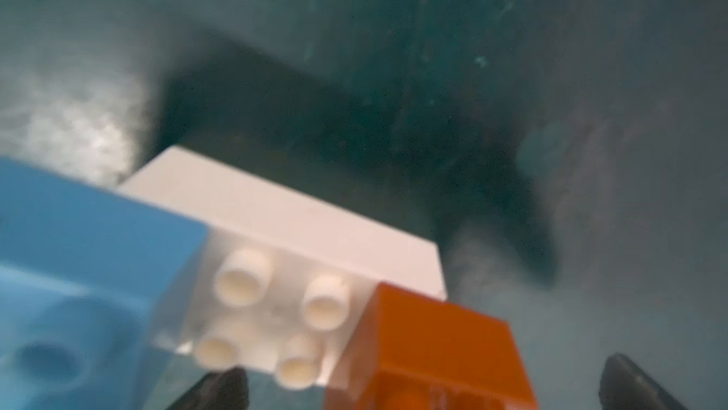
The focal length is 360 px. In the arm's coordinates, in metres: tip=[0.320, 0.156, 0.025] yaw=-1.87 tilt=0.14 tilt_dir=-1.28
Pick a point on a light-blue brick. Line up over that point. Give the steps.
Light-blue brick: at (29, 250)
Spot straight below the gripper: (408, 333)
Error right in the picture ~ -0.055 m
Error up in the picture ~ 0.055 m
Picture right, in the arm's axes = (cos(yaw), sin(yaw)) = (cos(-1.87), sin(-1.87)) = (-0.295, -0.956)
Picture up, in the arm's axes = (-sin(yaw), cos(yaw)) = (0.956, -0.295)
Move = error right * picture right + error up * picture up = -0.055 * (-0.295, -0.956) + 0.055 * (0.956, -0.295) = (0.069, 0.036) m
Goal = tip + move = (0.320, 0.156) + (0.069, 0.036) = (0.389, 0.192) m
Length of the move = sqrt(0.069**2 + 0.036**2) = 0.078 m
Lined up before moving (within 0.02 m)? 0.078 >= 0.02, so no
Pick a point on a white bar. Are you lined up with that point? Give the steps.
White bar: at (280, 216)
Spot straight below the gripper: (408, 333)
Error right in the picture ~ -0.028 m
Error up in the picture ~ 0.047 m
Picture right, in the arm's axes = (cos(yaw), sin(yaw)) = (cos(-1.87), sin(-1.87)) = (-0.295, -0.956)
Picture up, in the arm's axes = (-sin(yaw), cos(yaw)) = (0.956, -0.295)
Move = error right * picture right + error up * picture up = -0.028 * (-0.295, -0.956) + 0.047 * (0.956, -0.295) = (0.053, 0.013) m
Goal = tip + move = (0.320, 0.156) + (0.053, 0.013) = (0.373, 0.169) m
Length of the move = sqrt(0.053**2 + 0.013**2) = 0.055 m
Lined up (within 0.02 m)? 0.055 >= 0.02, so no
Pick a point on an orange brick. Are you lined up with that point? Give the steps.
Orange brick: at (433, 340)
Spot straight below the gripper: (408, 333)
Error right in the picture ~ 0.001 m
Error up in the picture ~ 0.030 m
Picture right, in the arm's axes = (cos(yaw), sin(yaw)) = (cos(-1.87), sin(-1.87)) = (-0.295, -0.956)
Picture up, in the arm's axes = (-sin(yaw), cos(yaw)) = (0.956, -0.295)
Move = error right * picture right + error up * picture up = 0.001 * (-0.295, -0.956) + 0.030 * (0.956, -0.295) = (0.028, -0.010) m
Goal = tip + move = (0.320, 0.156) + (0.028, -0.010) = (0.348, 0.146) m
Length of the move = sqrt(0.028**2 + (-0.010)**2) = 0.030 m
Lined up (within 0.02 m)? 0.030 >= 0.02, so no
